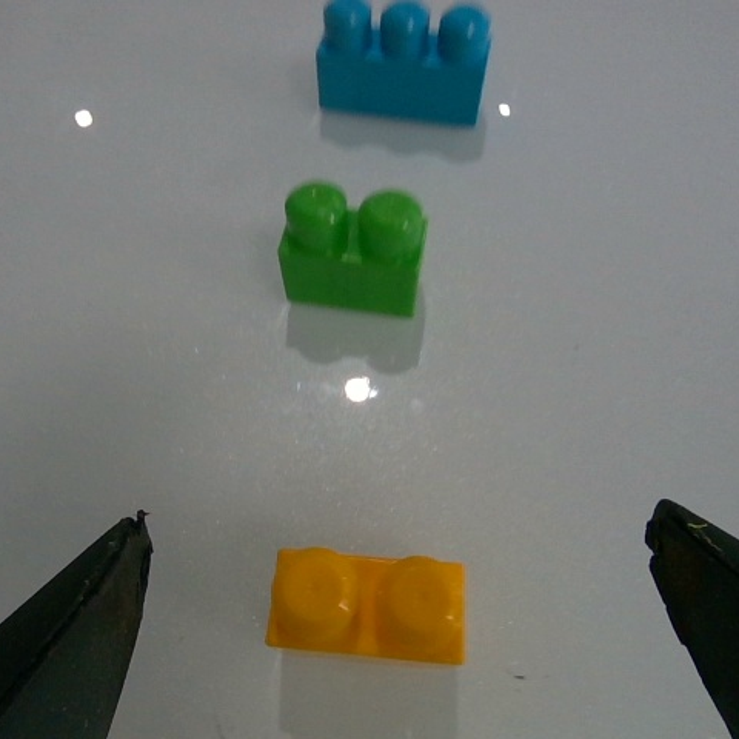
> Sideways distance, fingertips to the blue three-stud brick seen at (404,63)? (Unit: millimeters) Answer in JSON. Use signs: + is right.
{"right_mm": 35}
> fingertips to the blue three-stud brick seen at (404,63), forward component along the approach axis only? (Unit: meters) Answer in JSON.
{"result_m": 0.302}
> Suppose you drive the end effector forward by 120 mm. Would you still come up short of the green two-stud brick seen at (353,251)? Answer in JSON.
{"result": true}
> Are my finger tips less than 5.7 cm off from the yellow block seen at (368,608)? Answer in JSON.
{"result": false}
